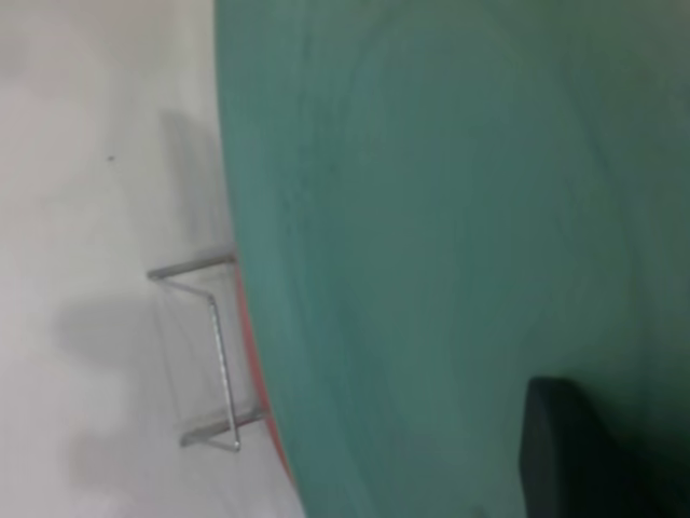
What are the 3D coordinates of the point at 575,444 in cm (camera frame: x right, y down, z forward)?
(3.5, 2.7, 9.9)

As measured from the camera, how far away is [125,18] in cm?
34.6

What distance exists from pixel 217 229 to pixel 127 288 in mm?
56

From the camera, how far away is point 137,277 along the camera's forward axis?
0.339 meters

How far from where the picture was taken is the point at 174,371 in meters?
0.343

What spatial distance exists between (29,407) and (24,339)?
0.032 m

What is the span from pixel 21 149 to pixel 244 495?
0.210 meters

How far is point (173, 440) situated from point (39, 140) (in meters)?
0.164

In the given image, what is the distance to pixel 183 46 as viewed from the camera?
1.173 feet

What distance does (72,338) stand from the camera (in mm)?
324

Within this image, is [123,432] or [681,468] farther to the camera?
[123,432]

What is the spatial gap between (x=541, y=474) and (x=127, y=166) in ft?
0.935

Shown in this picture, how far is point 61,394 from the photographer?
0.320 meters

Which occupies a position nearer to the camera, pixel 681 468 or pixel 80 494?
pixel 681 468

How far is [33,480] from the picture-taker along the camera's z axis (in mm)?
312

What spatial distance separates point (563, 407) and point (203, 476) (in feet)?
0.895

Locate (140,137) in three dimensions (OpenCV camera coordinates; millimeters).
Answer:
(-104, -66, 345)

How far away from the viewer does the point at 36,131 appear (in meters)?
0.324

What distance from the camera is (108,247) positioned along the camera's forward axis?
33.4cm

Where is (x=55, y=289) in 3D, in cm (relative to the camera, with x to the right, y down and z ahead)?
(-13.8, 1.2, 32.2)

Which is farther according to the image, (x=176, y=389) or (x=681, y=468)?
(x=176, y=389)
